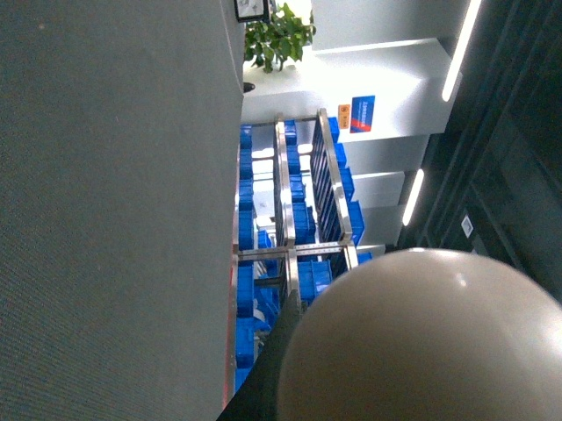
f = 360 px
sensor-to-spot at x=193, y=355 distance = 0.542 metres
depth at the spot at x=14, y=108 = 0.211 metres
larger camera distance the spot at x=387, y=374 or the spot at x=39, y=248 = The spot at x=39, y=248
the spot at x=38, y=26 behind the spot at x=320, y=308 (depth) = 0.156 metres
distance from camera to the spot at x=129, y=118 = 0.370 metres
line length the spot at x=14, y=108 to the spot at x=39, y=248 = 0.087 metres
